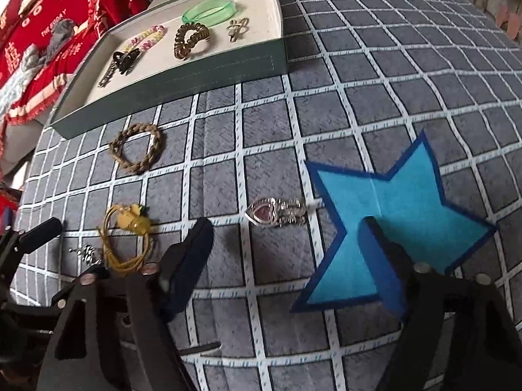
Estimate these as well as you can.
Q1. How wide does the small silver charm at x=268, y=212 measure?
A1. 0.016 m.

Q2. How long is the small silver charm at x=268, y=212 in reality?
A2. 0.035 m.

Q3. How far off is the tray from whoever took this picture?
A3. 0.165 m.

